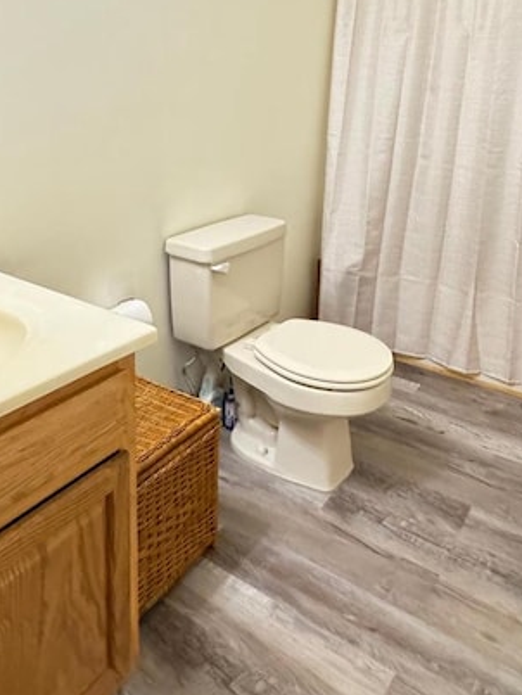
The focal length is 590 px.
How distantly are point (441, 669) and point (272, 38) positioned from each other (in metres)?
1.84

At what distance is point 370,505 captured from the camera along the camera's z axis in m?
1.88

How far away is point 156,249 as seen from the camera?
1.75 metres

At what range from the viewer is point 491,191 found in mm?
2187

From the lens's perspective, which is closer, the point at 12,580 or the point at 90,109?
the point at 12,580

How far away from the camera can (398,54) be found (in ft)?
7.03

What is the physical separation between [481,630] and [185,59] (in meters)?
1.62

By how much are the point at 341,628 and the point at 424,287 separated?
137 centimetres

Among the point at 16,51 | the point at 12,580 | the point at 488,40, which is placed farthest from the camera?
the point at 488,40

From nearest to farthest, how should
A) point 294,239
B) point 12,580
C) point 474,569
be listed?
point 12,580 → point 474,569 → point 294,239

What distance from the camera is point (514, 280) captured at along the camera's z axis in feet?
7.42

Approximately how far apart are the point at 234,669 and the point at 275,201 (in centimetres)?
145

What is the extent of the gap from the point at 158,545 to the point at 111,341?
2.26 feet

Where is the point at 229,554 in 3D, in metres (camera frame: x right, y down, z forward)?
(-0.08, 0.49, 1.70)

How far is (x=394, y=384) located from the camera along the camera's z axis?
2508 millimetres

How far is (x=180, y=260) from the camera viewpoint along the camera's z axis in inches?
69.4

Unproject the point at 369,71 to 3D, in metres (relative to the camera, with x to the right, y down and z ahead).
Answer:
(0.45, -1.14, 2.24)

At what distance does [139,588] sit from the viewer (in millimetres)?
1467

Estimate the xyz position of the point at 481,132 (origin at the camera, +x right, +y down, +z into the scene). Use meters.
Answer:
(0.84, -0.82, 2.11)

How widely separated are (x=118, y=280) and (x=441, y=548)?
1.12m

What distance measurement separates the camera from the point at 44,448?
2.95 feet

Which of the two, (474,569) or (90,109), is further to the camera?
(474,569)
